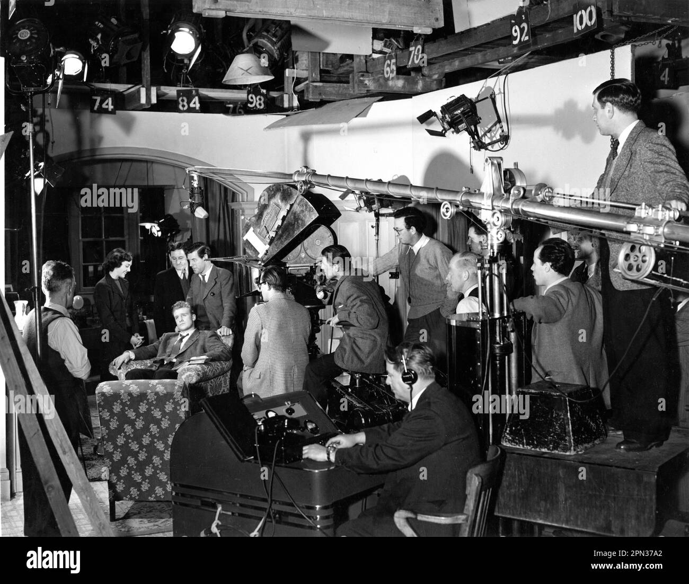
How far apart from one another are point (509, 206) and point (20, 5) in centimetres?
549

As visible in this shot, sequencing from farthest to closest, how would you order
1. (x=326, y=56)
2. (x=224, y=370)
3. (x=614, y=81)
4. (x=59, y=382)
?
(x=326, y=56) → (x=224, y=370) → (x=59, y=382) → (x=614, y=81)

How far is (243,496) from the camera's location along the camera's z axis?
344 cm

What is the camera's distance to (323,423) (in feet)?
12.5

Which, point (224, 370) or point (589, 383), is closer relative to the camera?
point (589, 383)

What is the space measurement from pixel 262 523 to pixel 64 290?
2201 mm

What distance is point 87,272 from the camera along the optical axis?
9.42 m

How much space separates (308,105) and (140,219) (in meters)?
3.02

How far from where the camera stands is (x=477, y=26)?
5.67 meters

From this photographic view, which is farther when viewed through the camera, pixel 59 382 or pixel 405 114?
pixel 405 114

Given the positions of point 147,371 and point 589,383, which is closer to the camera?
point 589,383

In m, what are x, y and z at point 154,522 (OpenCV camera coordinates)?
(-1.17, 1.42, 4.72)

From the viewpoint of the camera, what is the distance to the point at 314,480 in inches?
127

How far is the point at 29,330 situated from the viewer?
4.55m

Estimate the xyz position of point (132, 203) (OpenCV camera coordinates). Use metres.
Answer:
(-2.56, -1.07, 9.27)

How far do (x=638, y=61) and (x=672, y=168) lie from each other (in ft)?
6.82

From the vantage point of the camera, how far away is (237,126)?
8453mm

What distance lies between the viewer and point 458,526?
9.68ft

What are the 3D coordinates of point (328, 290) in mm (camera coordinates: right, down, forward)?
(-128, -15, 6066)

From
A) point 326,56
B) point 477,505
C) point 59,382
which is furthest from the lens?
point 326,56

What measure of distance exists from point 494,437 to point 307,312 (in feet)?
7.46

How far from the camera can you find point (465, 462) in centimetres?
321

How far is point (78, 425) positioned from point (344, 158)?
396 centimetres
